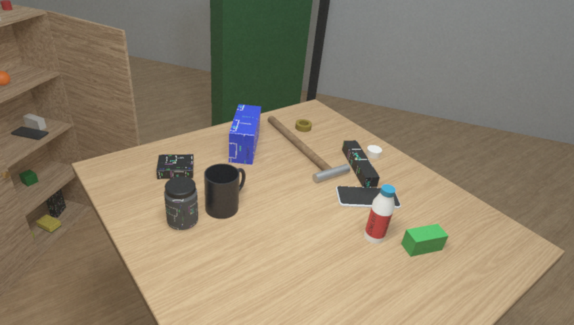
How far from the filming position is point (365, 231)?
904mm

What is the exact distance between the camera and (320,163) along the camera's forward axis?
109.8 centimetres

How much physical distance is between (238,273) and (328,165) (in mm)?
421

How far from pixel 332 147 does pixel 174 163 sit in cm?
47.2

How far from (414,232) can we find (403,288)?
0.131 m

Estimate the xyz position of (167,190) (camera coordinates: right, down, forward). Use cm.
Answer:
(-24.5, 5.8, 81.7)

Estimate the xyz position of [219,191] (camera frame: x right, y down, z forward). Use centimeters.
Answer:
(-14.6, 6.3, 86.5)

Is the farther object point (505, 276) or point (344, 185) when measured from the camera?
point (344, 185)

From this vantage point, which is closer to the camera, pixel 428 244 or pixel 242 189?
pixel 428 244

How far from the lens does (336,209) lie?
3.206ft

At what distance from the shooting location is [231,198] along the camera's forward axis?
888 mm

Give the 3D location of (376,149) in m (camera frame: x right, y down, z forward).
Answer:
(0.266, -0.040, 1.190)

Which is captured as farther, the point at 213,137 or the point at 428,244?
the point at 213,137

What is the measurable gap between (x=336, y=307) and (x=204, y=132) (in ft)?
2.262

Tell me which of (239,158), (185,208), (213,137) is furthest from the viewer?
(213,137)

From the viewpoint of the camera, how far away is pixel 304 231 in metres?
0.904

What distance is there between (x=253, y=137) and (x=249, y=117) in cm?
9.8

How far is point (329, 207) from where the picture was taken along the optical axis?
3.220 feet

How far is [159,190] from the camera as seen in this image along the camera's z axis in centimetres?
97.3

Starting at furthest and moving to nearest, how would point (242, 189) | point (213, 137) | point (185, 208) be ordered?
point (213, 137) → point (242, 189) → point (185, 208)

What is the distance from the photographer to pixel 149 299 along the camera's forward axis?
722 millimetres

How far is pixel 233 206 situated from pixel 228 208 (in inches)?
0.57

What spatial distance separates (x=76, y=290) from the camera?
176.4cm
